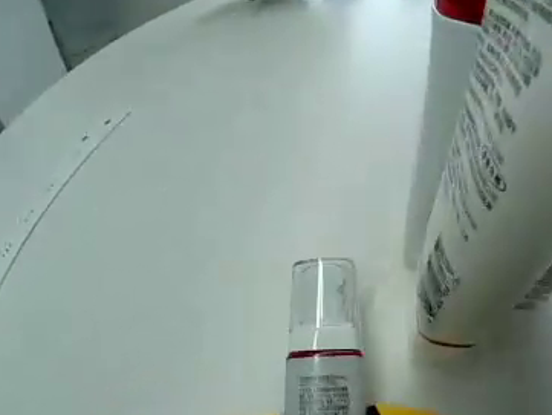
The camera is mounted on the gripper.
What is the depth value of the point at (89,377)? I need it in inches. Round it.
~6 inches.

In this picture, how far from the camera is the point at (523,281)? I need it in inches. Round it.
~2 inches.

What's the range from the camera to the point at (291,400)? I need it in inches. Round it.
~4 inches.

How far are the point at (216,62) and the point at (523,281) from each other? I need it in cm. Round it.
~44 centimeters.

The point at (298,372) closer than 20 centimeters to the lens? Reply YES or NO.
YES.

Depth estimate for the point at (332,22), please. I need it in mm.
~479 millimeters.

